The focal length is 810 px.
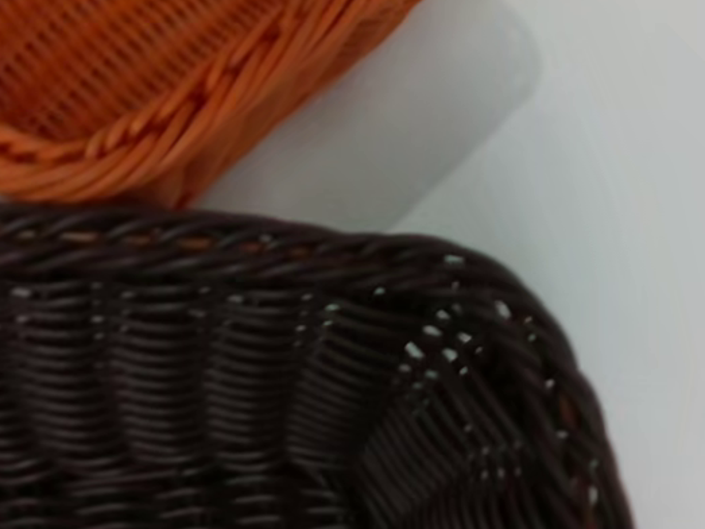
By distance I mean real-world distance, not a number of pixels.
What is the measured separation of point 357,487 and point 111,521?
0.264 ft

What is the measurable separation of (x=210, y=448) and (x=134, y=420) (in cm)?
2.8

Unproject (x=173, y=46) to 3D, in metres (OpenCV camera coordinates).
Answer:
(-0.067, -0.081, 0.304)

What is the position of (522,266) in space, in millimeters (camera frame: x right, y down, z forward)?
(65, 1, 314)

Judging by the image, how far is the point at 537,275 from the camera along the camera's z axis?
0.31 m

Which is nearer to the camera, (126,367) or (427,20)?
(126,367)

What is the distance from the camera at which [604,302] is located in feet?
1.04

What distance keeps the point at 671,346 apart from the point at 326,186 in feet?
0.47

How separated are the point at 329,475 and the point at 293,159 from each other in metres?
0.12

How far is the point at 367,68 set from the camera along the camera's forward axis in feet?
1.09

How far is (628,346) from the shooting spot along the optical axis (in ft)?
1.02

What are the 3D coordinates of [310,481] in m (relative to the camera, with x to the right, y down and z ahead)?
(-0.014, 0.073, 0.276)

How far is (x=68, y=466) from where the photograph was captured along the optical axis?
0.26m

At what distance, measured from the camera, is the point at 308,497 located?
0.897ft

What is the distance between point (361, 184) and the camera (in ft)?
1.03

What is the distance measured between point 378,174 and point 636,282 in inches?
4.28

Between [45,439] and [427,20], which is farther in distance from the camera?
[427,20]

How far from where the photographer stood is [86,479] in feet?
0.85

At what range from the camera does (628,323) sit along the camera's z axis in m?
0.32

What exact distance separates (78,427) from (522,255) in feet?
0.56
